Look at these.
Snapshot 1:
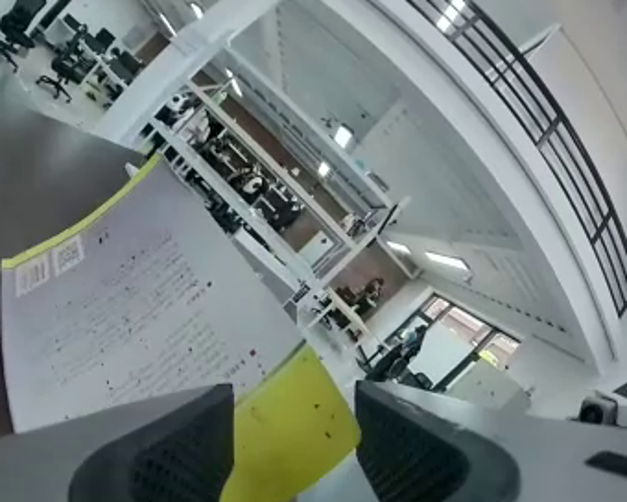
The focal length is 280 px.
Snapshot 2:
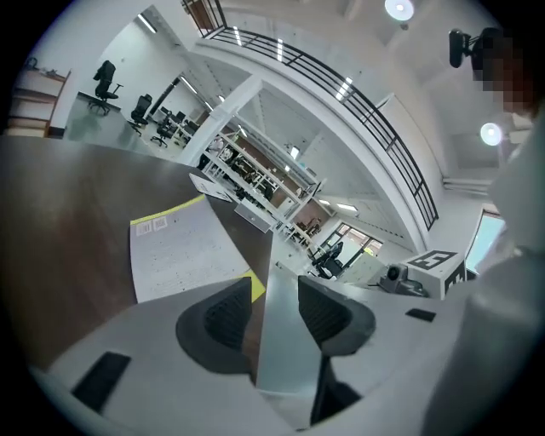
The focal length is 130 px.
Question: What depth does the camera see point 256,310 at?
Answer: 1.0 ft

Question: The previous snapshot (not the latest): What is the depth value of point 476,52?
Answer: 6.9 ft

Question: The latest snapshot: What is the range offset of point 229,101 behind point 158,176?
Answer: 4.3 ft

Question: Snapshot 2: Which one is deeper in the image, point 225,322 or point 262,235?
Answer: point 262,235

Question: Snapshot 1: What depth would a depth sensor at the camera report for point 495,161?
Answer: 6.8 ft

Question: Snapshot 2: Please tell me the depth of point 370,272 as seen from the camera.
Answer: 9.1 ft

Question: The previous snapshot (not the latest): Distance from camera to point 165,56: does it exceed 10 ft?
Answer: no

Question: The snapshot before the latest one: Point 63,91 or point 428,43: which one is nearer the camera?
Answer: point 428,43

